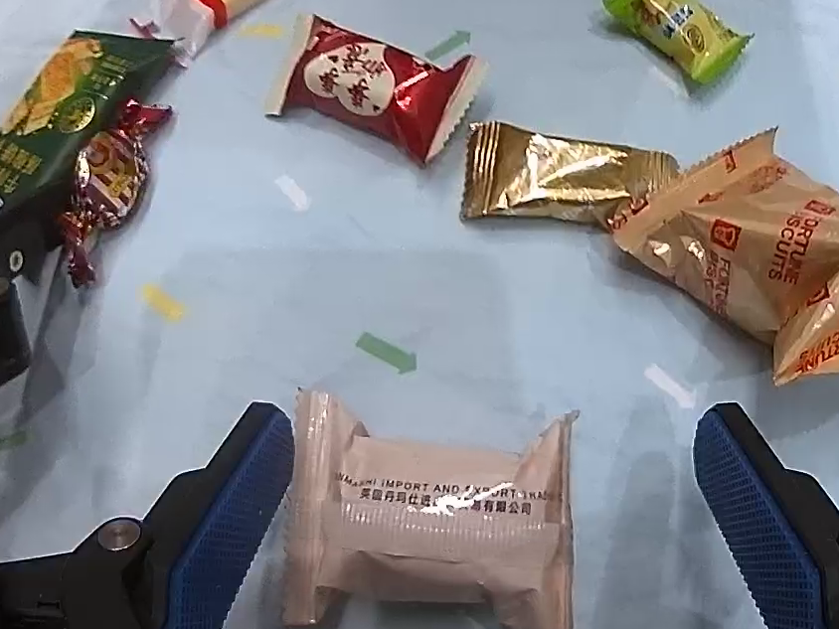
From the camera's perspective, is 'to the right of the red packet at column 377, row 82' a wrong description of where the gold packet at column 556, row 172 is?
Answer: no
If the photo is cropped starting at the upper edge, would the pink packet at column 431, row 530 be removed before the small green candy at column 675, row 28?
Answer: no
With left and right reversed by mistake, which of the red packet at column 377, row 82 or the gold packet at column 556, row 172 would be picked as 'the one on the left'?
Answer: the gold packet
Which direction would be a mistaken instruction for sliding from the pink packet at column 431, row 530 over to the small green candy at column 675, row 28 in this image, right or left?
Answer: left
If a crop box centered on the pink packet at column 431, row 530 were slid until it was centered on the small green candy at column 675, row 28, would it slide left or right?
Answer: right
